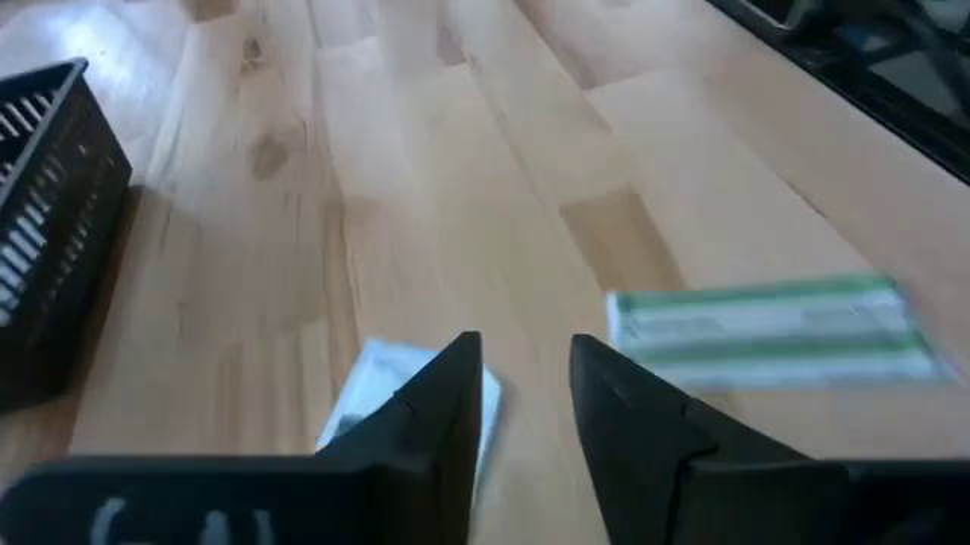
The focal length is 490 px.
TCP lateral offset to the green-and-white strip at column 776, row 329	0.074m to the right
Wrist image vertical direction from the tool axis for the square white packet at column 379, row 370	down
the square white packet at column 379, row 370 left or right of hand	left
